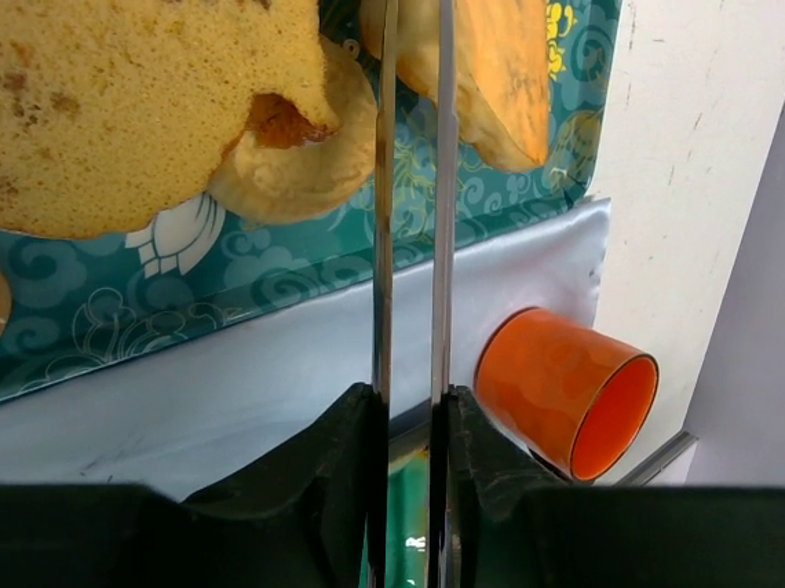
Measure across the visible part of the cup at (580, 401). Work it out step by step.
Physical size ≈ 11.5 cm
Edges: (484, 353), (638, 430)
Size in the image = sqrt((638 - 484)^2 + (430 - 353)^2) = 172 px
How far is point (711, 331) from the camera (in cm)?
63.3
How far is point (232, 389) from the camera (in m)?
0.23
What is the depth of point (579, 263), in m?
0.36
